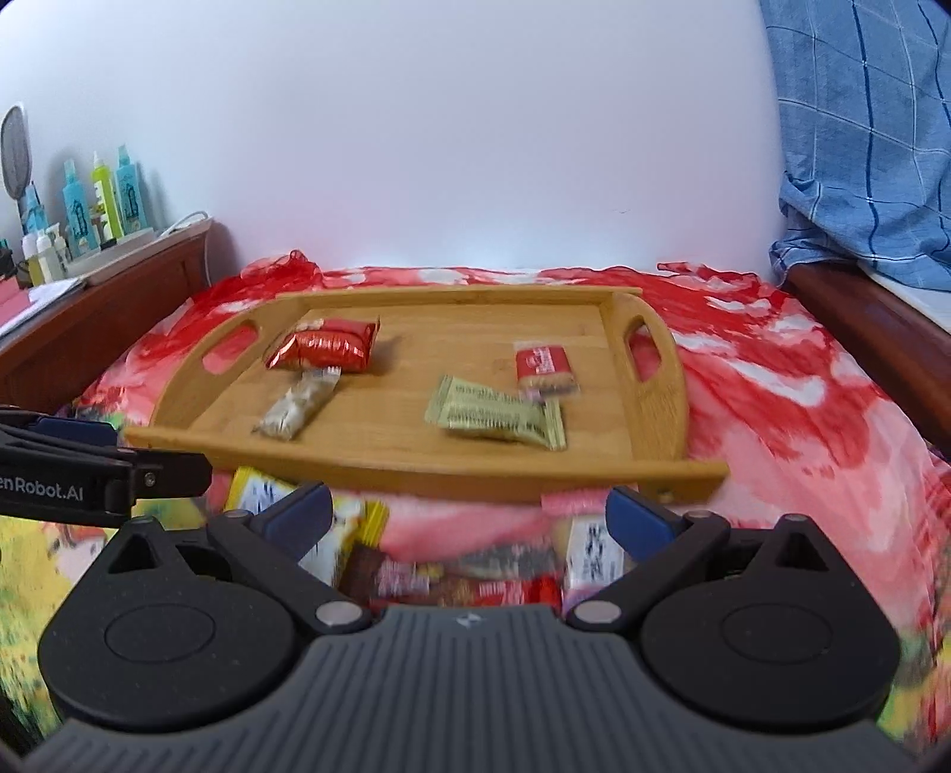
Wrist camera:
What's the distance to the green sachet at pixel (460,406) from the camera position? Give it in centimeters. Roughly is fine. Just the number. 25
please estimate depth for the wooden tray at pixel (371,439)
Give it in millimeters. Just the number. 258
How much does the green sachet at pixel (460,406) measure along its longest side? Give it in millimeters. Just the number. 77
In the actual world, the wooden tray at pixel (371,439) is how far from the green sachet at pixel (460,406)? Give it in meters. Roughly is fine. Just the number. 0.06
